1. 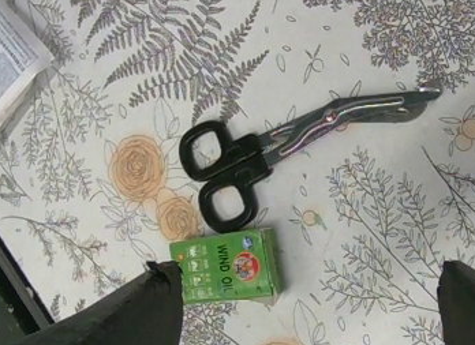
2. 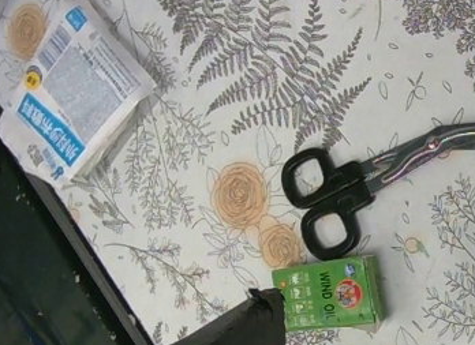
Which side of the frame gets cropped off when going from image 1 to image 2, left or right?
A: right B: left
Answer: A: right
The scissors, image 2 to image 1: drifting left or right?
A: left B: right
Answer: A: left
